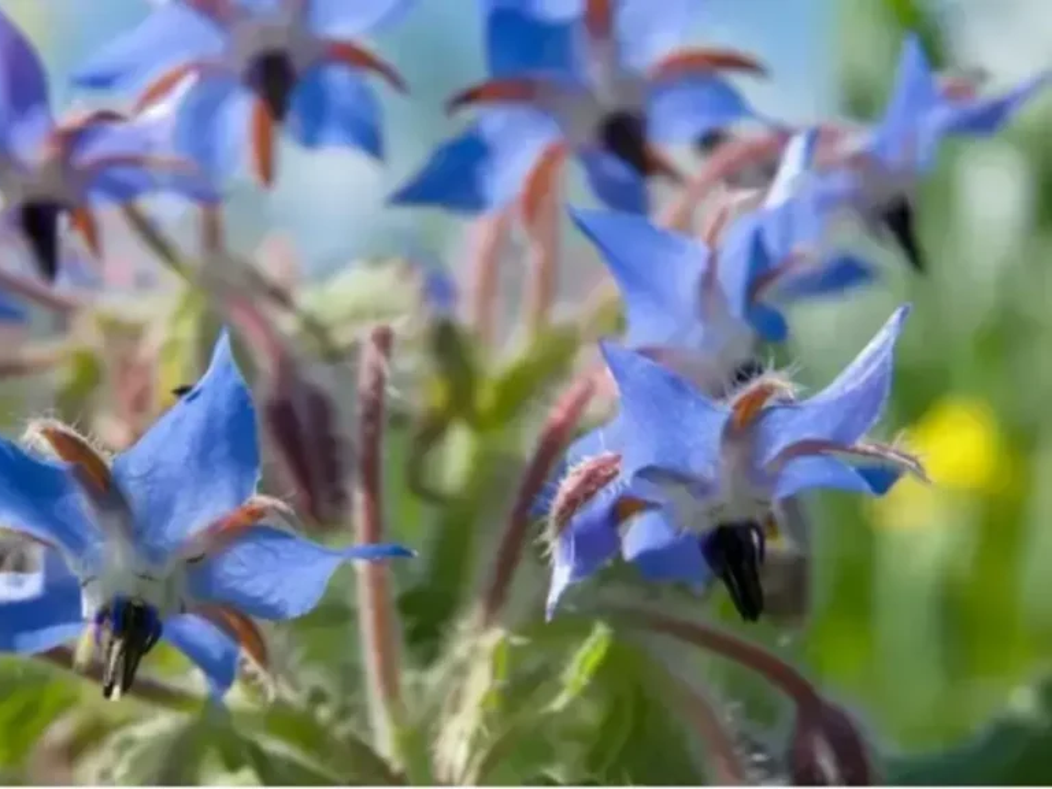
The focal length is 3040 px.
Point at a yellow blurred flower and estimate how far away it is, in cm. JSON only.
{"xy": [947, 462], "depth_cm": 29.8}
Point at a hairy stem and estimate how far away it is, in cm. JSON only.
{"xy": [371, 532], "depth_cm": 17.2}
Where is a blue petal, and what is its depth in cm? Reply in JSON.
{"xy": [193, 459], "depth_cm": 15.4}
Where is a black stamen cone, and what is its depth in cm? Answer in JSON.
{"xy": [739, 565], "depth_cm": 16.2}
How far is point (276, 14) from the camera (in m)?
0.186
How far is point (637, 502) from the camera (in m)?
0.162
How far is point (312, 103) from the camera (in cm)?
19.3
